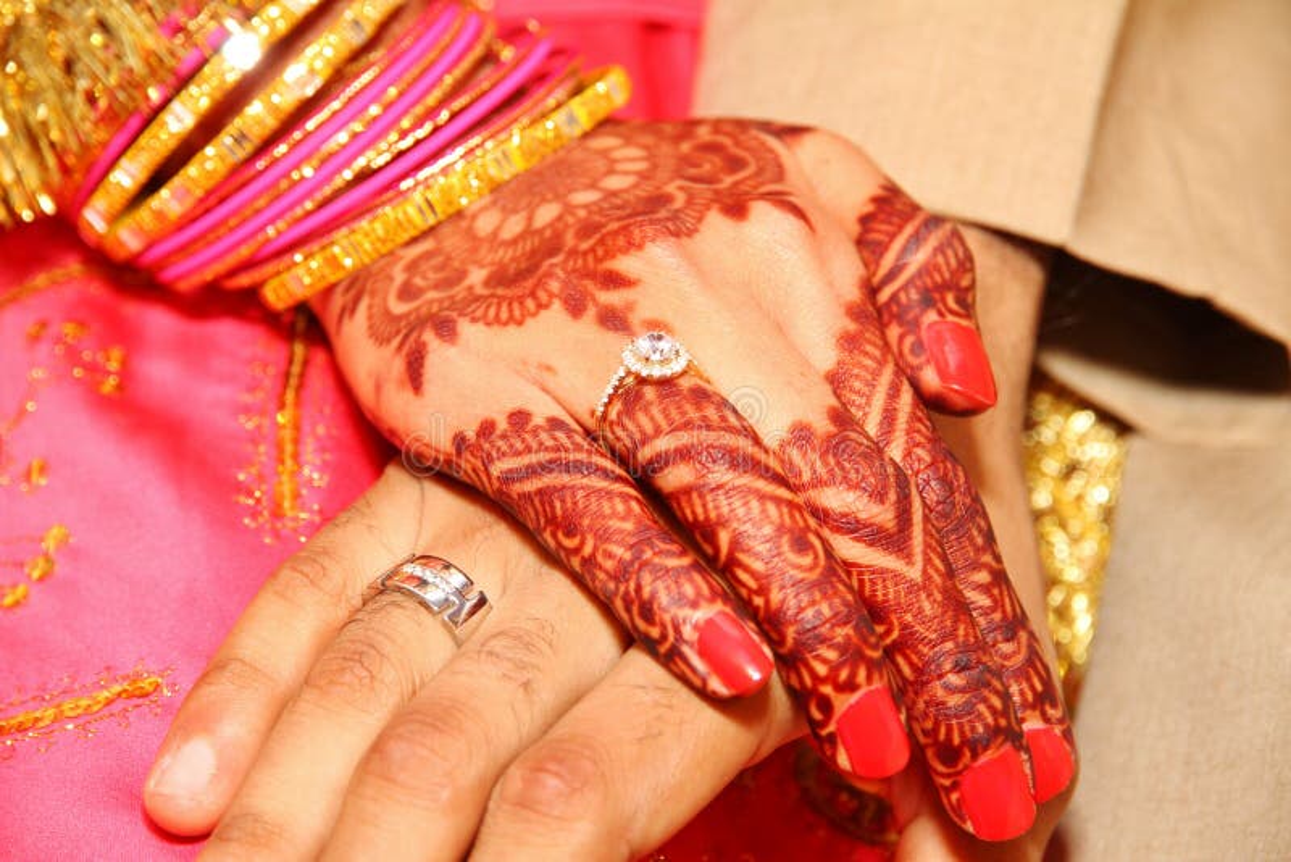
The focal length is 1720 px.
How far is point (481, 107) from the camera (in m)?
0.28
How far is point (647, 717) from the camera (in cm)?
22.5
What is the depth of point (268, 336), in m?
0.29
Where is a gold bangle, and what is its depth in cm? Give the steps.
Pixel: (444, 192)
Edges: (263, 299), (628, 83)
Apparent size = √((628 − 263)² + (299 − 83)²) = 424 px
Physical size ≈ 6.7 cm
Depth = focal length × physical size / apparent size = 1720 × 6.7 / 424 = 27.2 cm
